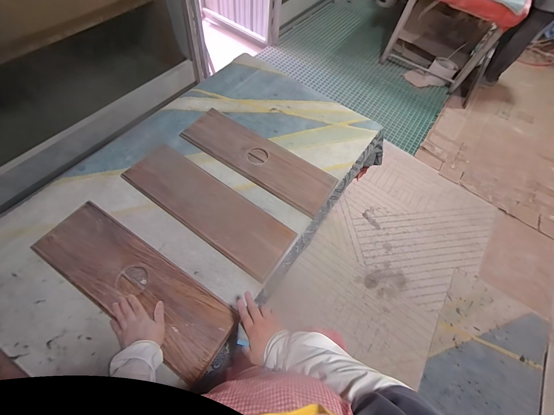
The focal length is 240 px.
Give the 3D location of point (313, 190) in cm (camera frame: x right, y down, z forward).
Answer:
(12.3, -5.5, 80.4)

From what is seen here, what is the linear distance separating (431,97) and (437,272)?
1724 millimetres

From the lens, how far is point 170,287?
60.9 centimetres

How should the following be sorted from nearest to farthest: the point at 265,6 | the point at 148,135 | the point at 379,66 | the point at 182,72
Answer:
the point at 148,135 → the point at 182,72 → the point at 265,6 → the point at 379,66

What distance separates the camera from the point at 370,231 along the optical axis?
5.165 feet

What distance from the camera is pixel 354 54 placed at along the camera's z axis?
2.444 metres

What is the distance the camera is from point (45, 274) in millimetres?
620

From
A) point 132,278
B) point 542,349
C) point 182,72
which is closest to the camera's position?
point 132,278

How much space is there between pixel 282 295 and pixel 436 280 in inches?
36.73

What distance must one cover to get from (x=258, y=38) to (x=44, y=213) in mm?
2460

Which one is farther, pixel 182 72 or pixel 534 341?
pixel 182 72

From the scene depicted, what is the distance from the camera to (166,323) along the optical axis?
0.572 m

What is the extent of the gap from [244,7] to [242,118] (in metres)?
2.047

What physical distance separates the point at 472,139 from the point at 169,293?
2540mm

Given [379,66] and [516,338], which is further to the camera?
[379,66]

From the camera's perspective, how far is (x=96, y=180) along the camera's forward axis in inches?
30.05

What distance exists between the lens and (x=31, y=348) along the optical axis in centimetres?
54.5

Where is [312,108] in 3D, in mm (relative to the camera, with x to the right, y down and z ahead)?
(148, -409, 1005)

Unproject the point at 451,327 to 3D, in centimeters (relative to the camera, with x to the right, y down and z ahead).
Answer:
(94.0, 64.8, 131.0)

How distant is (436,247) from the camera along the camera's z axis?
1542 mm

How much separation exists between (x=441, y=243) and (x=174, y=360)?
64.37 inches

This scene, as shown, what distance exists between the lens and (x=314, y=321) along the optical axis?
124.5cm

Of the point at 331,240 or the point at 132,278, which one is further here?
the point at 331,240
